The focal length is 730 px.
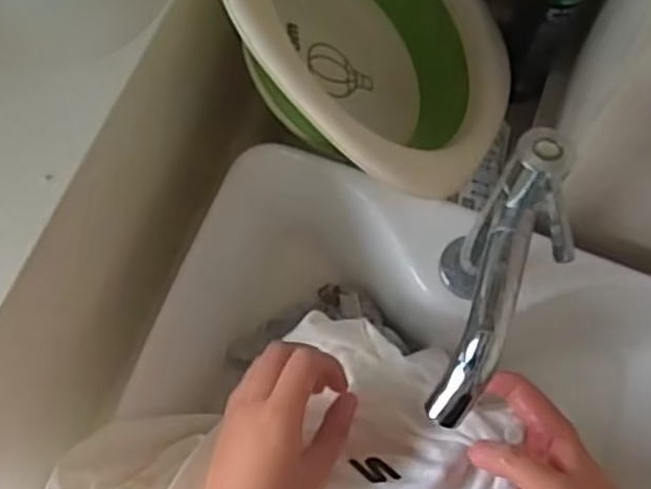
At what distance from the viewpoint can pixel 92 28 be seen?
475 millimetres

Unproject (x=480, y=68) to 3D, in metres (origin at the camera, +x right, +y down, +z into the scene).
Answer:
(0.130, -0.147, 0.622)

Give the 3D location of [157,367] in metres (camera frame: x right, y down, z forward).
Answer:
(-0.117, 0.085, 0.507)

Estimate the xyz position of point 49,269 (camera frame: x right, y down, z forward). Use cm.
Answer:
(-16.7, 1.5, 44.4)

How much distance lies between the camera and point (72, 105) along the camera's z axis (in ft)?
1.511

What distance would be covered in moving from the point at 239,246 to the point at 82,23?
0.185 metres

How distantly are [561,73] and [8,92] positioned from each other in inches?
18.05

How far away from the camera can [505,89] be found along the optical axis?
0.624m

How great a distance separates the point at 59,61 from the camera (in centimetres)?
47.1

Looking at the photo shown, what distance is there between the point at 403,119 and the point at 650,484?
0.350m

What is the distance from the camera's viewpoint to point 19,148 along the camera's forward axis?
1.458 feet

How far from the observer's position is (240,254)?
1.812 feet

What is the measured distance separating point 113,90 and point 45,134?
0.162ft

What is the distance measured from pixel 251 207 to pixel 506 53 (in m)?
0.267

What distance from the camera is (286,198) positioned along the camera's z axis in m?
0.566

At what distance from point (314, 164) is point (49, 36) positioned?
0.205 meters

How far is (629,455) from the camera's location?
539 mm

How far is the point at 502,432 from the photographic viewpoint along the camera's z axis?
426mm
